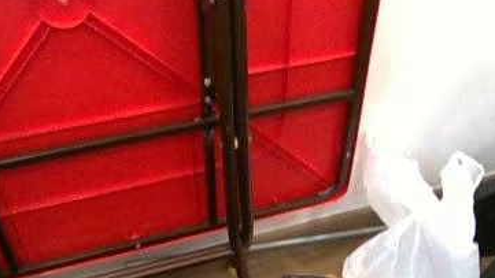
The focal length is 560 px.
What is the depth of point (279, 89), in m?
0.852
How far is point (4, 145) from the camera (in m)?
0.749
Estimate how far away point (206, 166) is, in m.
0.885
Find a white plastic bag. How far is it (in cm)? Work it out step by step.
Location: (423, 267)
Edge pixels: (359, 246), (479, 259)
Apparent size = sqrt((479 - 359)^2 + (259 - 246)^2) = 121 px
Actual size: about 20.2 cm
Distance = focal length * actual size / apparent size = 560 * 20.2 / 121 = 93.5 cm
